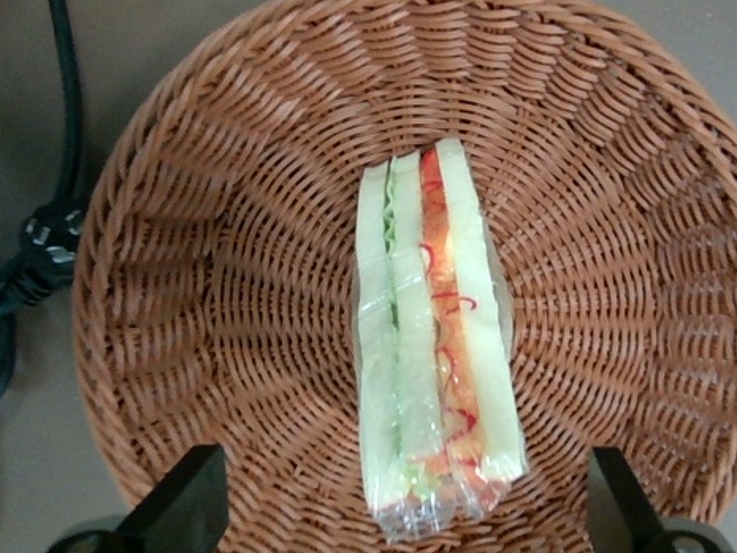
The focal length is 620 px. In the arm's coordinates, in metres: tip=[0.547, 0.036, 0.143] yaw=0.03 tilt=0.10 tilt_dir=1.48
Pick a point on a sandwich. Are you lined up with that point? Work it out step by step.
Sandwich: pixel (427, 339)
Where the gripper would land: (415, 432)
Gap right in the picture ≈ 0.004 m
Gap up in the picture ≈ 0.023 m
Picture right, in the arm's axes = (cos(yaw), sin(yaw)) = (cos(0.03), sin(0.03)) = (1.000, 0.030)
Picture up, in the arm's axes = (-sin(yaw), cos(yaw)) = (-0.030, 1.000)
Move = gap right × picture right + gap up × picture up = 0.004 × (1.000, 0.030) + 0.023 × (-0.030, 1.000) = (0.003, 0.023) m
Goal = tip + move = (0.547, 0.036) + (0.003, 0.023) = (0.550, 0.059) m
Distance to move = √(0.003² + 0.023²) = 0.023 m
Lined up (within 0.02 m)? 0.023 ≥ 0.02, so no
